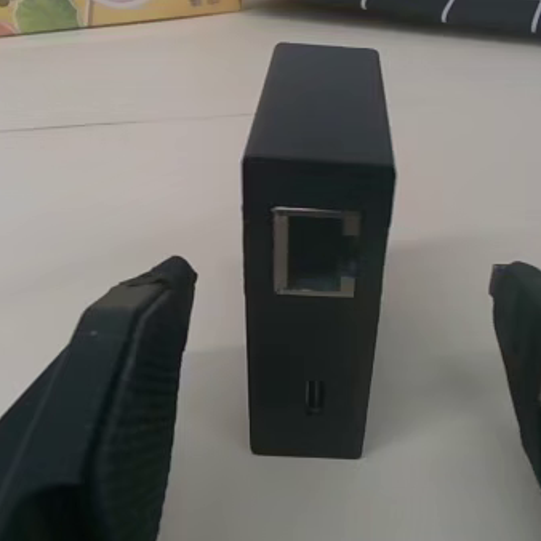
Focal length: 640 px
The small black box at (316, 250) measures 20 mm across.
